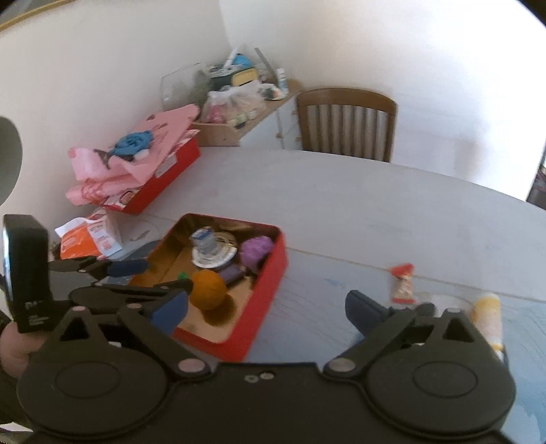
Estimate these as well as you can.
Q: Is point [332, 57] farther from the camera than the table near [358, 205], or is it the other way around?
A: I think point [332, 57].
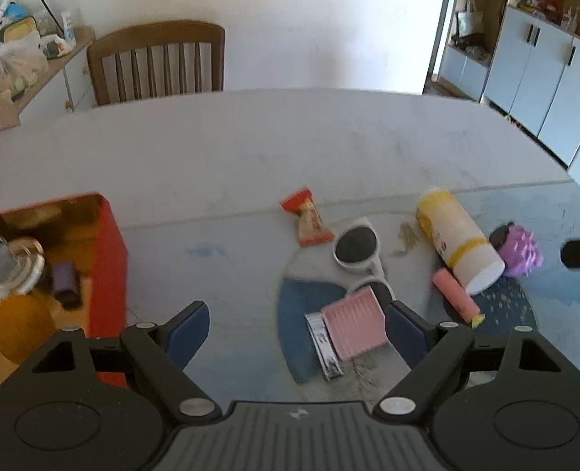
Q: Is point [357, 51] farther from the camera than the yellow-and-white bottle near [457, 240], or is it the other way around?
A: I think point [357, 51].
